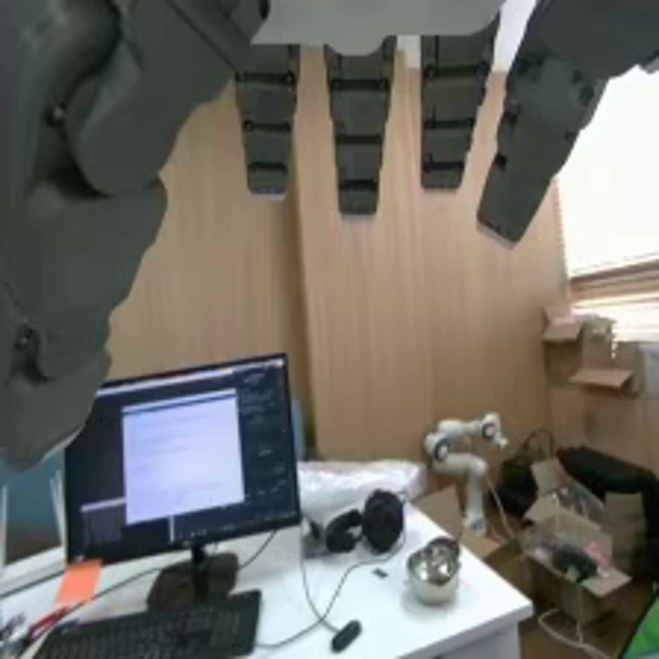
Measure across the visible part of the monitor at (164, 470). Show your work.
Real size ≈ 54.0 cm
Opposite edges: (65, 479), (296, 460)
Size in pixels = √((296 − 65)² + (479 − 460)²) = 232 px
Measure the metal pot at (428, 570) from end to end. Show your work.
Real size ≈ 9.6 cm
Opposite edges: (410, 570), (457, 570)
Size in pixels = 457 − 410 = 47 px
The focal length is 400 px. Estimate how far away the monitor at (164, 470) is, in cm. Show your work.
Depth = focal length × real size / size in pixels = 400 × 54.0 / 232 = 93.1 cm
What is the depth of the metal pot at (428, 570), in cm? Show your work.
Depth = focal length × real size / size in pixels = 400 × 9.6 / 47 = 81.7 cm
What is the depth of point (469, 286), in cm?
303.3
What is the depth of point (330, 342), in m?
2.648
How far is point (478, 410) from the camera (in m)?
2.995
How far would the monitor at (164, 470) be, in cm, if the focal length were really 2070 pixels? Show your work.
Depth = focal length × real size / size in pixels = 2070 × 54.0 / 232 = 481.8 cm
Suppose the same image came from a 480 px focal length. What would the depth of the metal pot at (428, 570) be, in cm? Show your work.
Depth = focal length × real size / size in pixels = 480 × 9.6 / 47 = 98.0 cm
